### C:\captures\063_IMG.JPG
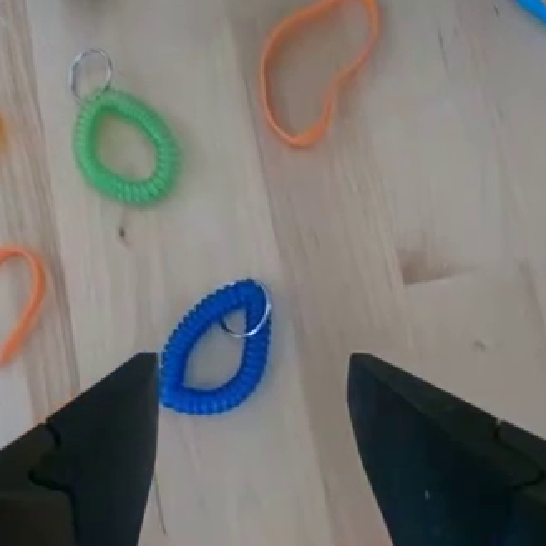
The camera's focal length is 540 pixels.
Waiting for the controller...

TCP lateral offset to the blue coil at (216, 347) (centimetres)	left by 0.8
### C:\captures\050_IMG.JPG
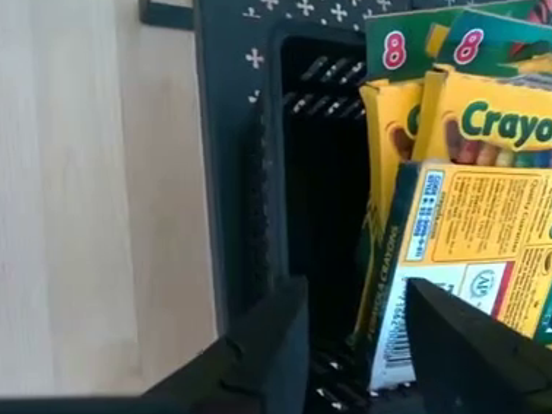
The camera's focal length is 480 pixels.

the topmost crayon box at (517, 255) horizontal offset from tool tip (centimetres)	right by 5.1
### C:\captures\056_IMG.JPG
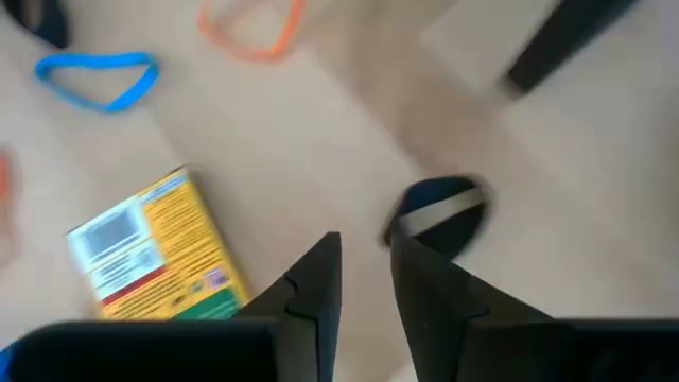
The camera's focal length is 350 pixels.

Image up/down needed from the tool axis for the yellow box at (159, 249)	down
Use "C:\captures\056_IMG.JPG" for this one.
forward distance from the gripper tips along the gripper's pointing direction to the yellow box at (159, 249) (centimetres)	5.3
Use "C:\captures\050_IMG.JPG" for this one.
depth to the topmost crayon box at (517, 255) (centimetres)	14.6
